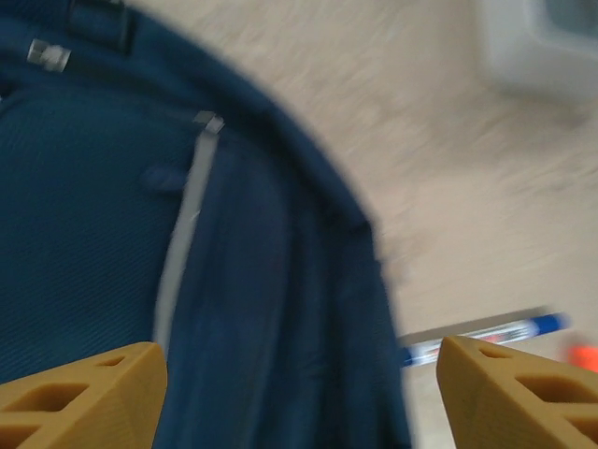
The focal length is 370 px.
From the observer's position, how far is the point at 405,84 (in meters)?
0.318

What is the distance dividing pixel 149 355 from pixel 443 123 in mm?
306

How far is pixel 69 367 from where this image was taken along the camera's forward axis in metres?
0.077

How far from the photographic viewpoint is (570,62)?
1.018ft

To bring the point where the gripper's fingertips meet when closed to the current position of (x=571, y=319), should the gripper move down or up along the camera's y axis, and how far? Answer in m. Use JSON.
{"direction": "down", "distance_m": 0.045}

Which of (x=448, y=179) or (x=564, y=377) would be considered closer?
(x=564, y=377)

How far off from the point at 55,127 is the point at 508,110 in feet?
1.182

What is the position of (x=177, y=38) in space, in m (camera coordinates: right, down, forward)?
(-0.067, -0.103, 0.204)

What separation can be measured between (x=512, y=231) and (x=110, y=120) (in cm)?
30.8

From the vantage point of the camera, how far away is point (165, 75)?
210 mm

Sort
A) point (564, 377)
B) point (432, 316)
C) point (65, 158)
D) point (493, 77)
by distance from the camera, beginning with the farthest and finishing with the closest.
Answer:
point (493, 77)
point (432, 316)
point (65, 158)
point (564, 377)

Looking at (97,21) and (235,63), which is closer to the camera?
(97,21)

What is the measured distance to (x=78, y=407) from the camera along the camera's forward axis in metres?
0.063

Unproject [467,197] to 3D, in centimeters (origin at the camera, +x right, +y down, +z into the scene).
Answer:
(14.3, -2.0, 30.1)

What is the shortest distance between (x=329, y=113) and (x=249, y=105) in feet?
0.336

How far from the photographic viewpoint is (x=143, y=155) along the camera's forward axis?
0.199 m

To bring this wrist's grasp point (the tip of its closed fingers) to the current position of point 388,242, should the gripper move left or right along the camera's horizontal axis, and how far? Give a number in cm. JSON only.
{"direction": "right", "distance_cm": 7.0}

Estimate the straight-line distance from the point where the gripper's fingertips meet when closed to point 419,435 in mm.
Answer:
203

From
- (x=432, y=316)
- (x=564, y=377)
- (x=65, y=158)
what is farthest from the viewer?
(x=432, y=316)

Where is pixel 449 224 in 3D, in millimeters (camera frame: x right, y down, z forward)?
(124, 2, 291)

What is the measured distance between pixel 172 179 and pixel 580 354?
1.068 ft

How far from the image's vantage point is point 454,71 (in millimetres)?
334

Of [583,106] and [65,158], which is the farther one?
[583,106]

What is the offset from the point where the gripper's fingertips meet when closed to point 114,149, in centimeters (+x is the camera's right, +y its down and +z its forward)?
(-9.8, -7.3, 10.1)

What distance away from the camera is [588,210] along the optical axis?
0.325 m

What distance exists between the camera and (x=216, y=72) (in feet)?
0.678

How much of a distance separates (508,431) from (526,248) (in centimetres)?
28.3
